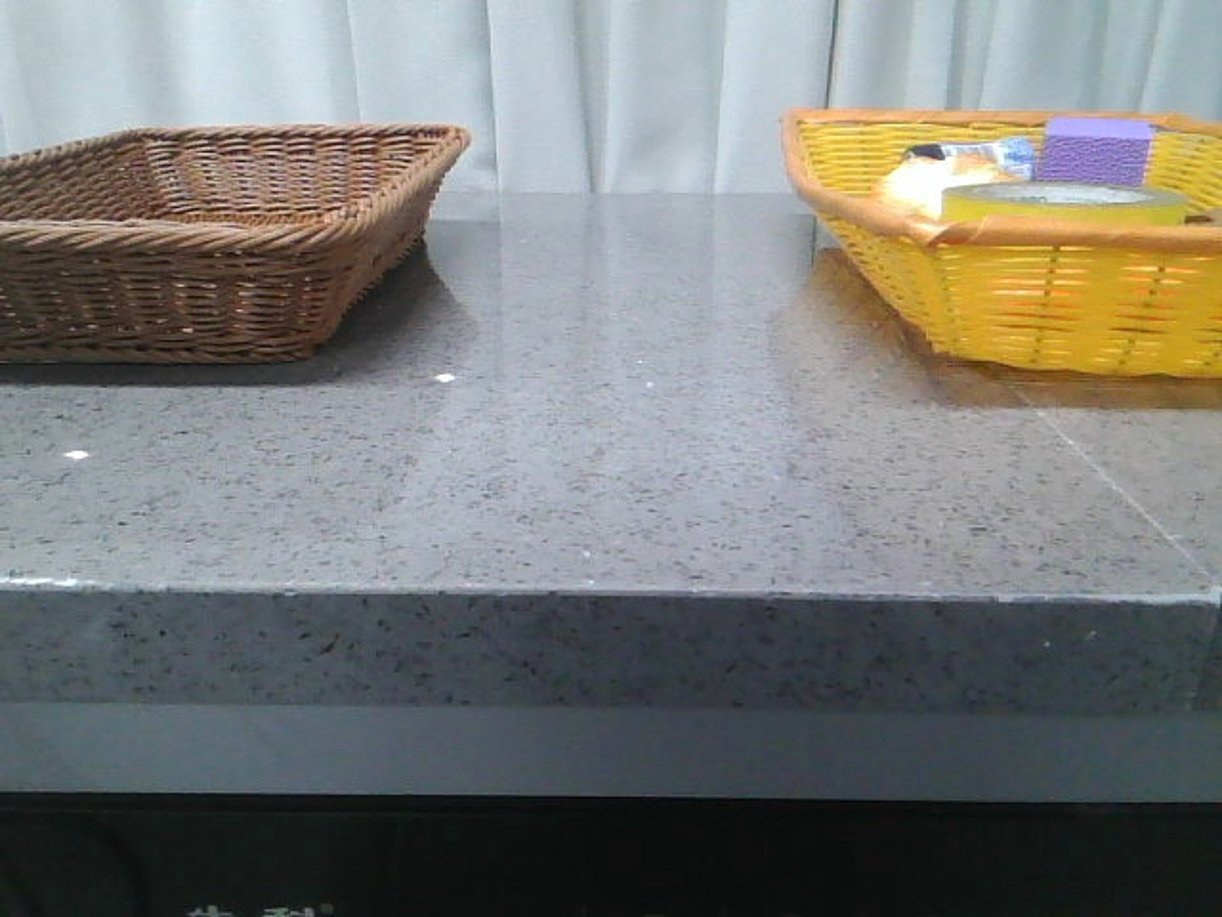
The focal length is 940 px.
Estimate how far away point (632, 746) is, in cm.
29.5
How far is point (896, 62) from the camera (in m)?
0.806
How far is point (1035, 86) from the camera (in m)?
0.795
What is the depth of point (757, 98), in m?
0.800
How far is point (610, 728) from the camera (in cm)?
29.3
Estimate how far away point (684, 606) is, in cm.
25.2
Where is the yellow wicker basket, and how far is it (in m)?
(1121, 295), 0.344 m
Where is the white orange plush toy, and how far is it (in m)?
(915, 184), 0.583 m
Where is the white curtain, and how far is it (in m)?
(547, 96), 0.799 m
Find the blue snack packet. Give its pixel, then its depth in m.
(1012, 157), 0.634 m
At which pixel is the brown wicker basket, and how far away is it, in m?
(140, 243), 0.352 m
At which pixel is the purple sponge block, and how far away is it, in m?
(1068, 149), 0.592 m
